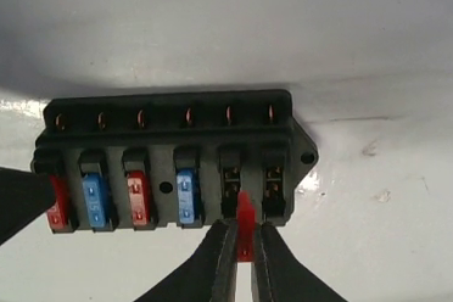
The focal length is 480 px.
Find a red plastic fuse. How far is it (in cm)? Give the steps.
Position in the image: (136, 179)
Opposite edges: (136, 170), (143, 226)
Span in pixels = sqrt((143 - 136)**2 + (226 - 170)**2) = 56 px
True span ~ 2.0 cm
Distance = focal length * true span / span in pixels = 480 * 2.0 / 56 = 17.1 cm
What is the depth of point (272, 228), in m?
0.133
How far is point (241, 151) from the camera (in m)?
0.167
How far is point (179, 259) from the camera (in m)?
0.225
